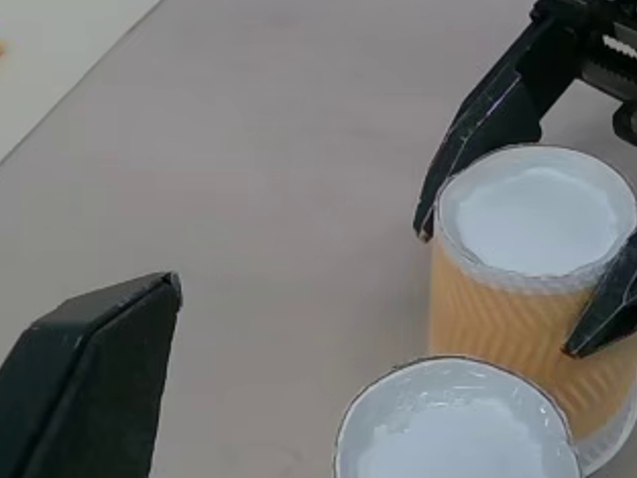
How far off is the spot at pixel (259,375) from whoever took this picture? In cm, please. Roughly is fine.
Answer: 28 centimetres.
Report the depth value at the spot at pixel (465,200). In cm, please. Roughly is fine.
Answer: 21 centimetres.
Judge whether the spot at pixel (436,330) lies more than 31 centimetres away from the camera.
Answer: No.
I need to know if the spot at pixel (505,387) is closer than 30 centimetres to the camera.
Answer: Yes.
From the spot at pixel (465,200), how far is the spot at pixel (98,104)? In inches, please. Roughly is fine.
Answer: 9 inches.
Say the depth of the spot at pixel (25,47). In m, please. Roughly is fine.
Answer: 0.42 metres.
